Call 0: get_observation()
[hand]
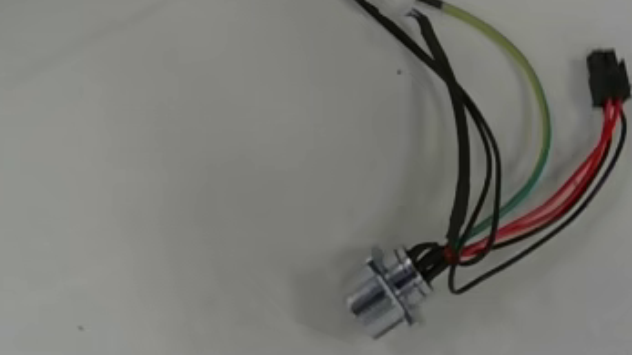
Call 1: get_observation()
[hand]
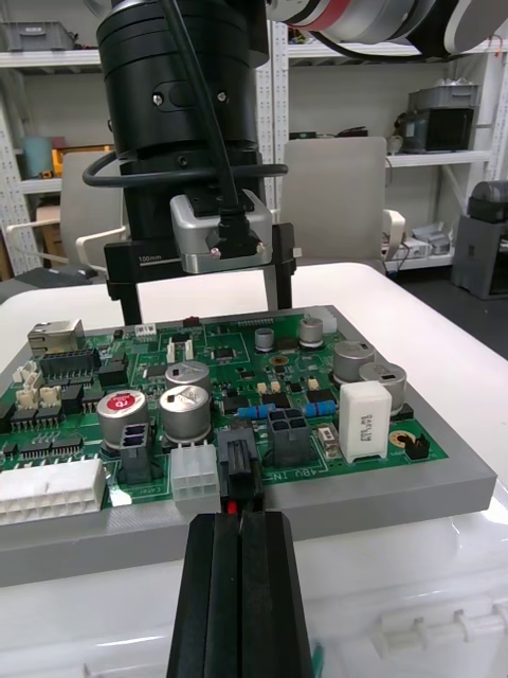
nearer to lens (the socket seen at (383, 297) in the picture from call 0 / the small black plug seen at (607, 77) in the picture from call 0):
socket
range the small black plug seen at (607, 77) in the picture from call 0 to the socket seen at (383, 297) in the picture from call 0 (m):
0.15
